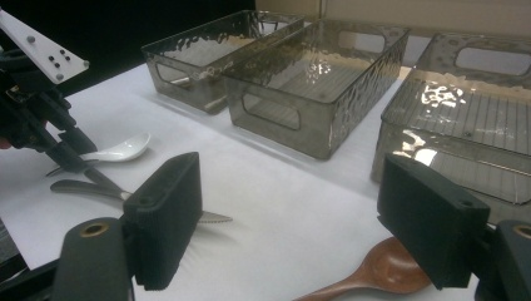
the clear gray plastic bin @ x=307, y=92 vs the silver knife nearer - The silver knife
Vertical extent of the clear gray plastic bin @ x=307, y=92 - 8 cm
